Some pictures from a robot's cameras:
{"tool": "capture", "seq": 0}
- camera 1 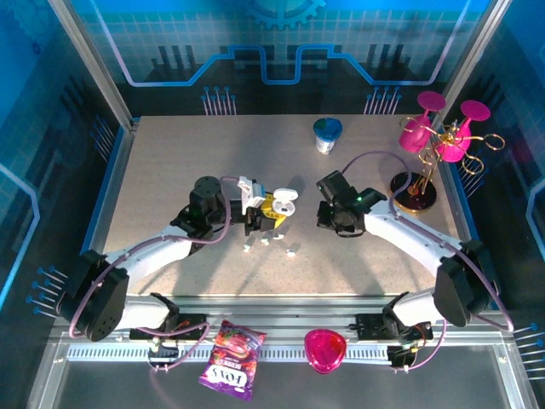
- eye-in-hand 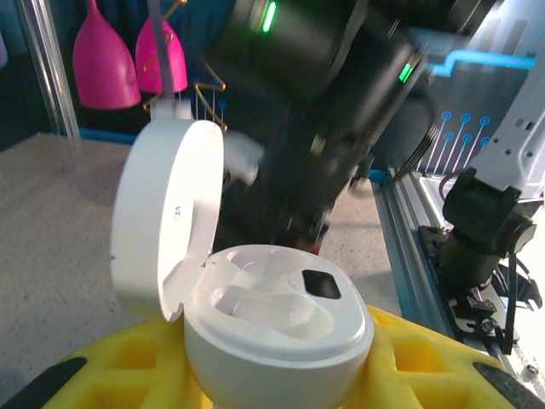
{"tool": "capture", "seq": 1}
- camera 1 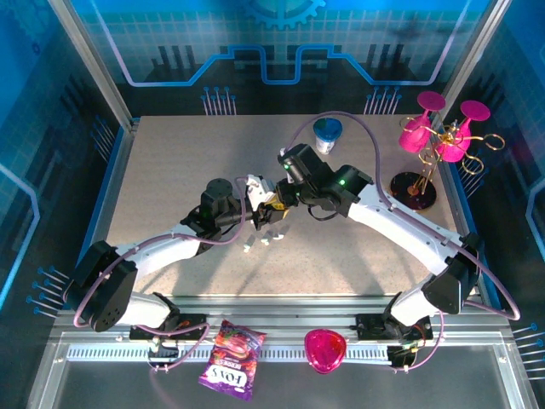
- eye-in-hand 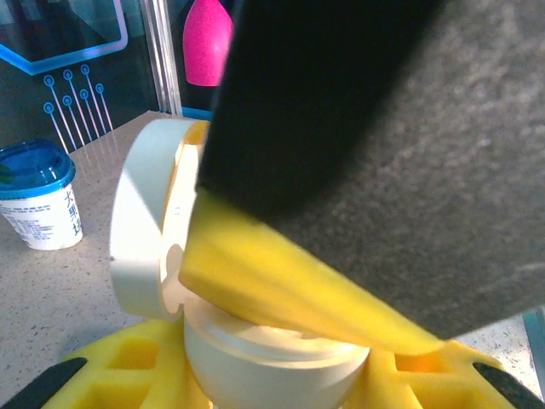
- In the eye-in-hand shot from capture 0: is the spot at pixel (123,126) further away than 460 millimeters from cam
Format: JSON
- {"estimate": true}
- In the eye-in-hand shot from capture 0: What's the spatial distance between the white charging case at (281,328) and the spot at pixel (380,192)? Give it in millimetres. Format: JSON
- {"estimate_mm": 639}
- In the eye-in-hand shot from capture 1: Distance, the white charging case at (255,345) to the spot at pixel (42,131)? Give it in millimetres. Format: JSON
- {"estimate_mm": 633}
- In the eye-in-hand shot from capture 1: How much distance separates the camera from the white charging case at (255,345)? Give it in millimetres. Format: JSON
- {"estimate_mm": 53}
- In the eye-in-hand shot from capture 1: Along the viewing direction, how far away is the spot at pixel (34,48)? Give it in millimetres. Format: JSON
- {"estimate_mm": 500}
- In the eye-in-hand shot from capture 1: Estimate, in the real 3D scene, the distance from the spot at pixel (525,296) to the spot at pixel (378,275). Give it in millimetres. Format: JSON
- {"estimate_mm": 17}
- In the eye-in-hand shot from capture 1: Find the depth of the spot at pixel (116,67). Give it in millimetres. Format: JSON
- {"estimate_mm": 647}
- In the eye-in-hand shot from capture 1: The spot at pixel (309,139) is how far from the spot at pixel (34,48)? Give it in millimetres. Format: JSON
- {"estimate_mm": 640}
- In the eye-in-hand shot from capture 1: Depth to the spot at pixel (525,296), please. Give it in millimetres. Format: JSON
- {"estimate_mm": 36}
